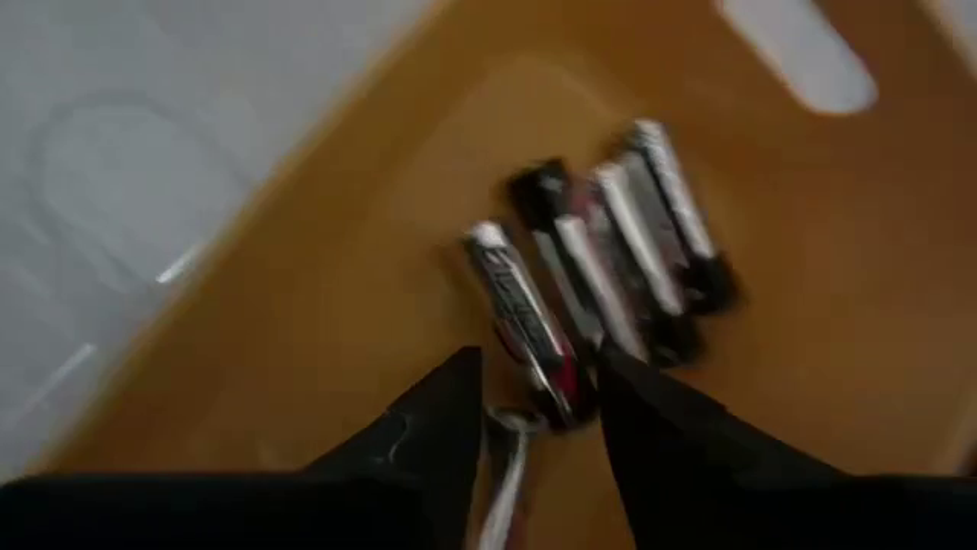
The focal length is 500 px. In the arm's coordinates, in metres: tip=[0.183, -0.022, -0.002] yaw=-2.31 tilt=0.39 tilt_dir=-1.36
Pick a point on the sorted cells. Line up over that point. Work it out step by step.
Sorted cells: pixel (600, 283)
Spot straight below the gripper: (540, 362)
Gap right in the image ≈ 0.012 m
Gap up in the image ≈ 0.018 m
Image right, in the arm's axes = (cos(yaw), sin(yaw)) = (cos(-2.31), sin(-2.31)) = (-0.674, -0.739)
Image up, in the arm's axes = (-sin(yaw), cos(yaw)) = (0.739, -0.674)
Move = gap right × image right + gap up × image up = 0.012 × (-0.674, -0.739) + 0.018 × (0.739, -0.674) = (0.005, -0.021) m
Goal = tip + move = (0.183, -0.022) + (0.005, -0.021) = (0.188, -0.043) m
Distance to move = √(0.005² + (-0.021)²) = 0.022 m
Lined up already (within 0.02 m)? 0.022 ≥ 0.02, so no
